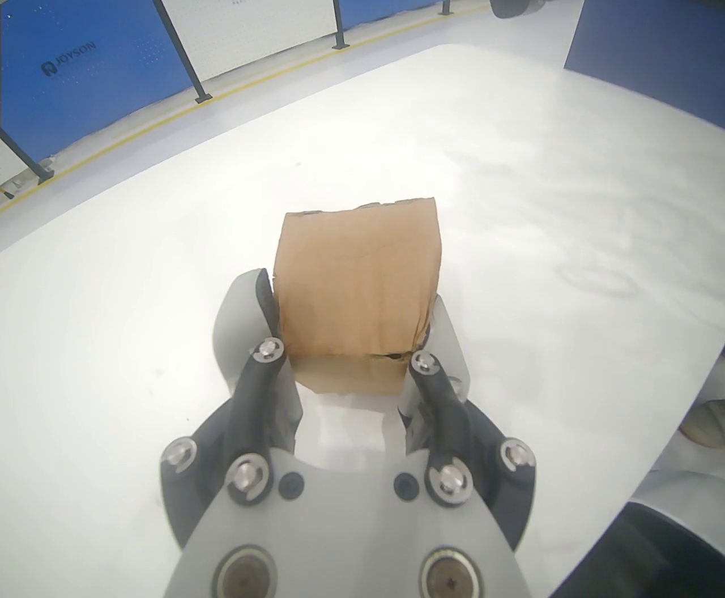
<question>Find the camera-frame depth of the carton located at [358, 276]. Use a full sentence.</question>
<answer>The depth at the carton located at [358, 276] is 12.2 centimetres.</answer>
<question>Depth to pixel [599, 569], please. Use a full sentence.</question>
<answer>Pixel [599, 569] appears at a camera distance of 11.8 centimetres.</answer>
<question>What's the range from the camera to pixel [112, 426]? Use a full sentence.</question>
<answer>Pixel [112, 426] appears at a camera distance of 19.2 centimetres.</answer>
